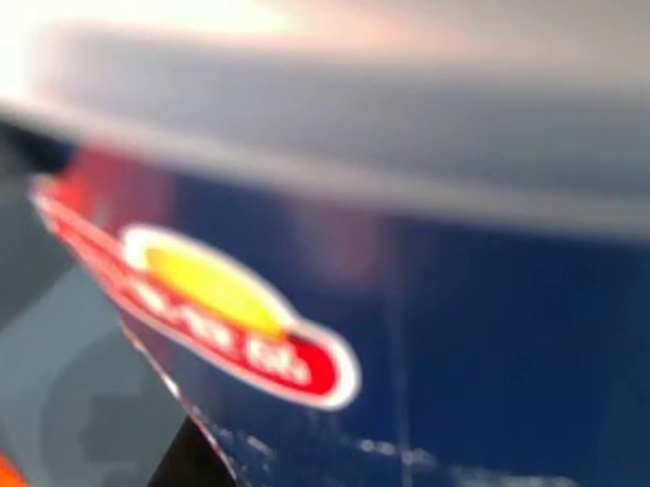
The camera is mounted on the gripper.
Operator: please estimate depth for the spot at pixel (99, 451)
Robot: About 26.6 cm from the camera.
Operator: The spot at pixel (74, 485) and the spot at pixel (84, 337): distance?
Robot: That's roughly 5.9 cm.
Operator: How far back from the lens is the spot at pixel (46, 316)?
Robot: Somewhere near 29.3 cm.
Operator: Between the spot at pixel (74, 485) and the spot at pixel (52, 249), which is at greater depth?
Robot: My answer is the spot at pixel (52, 249).
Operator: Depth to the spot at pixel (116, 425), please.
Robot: Looks like 27.2 cm.
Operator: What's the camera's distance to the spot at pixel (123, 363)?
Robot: That's 28.5 cm.
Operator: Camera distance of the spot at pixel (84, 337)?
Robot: The depth is 29.0 cm.
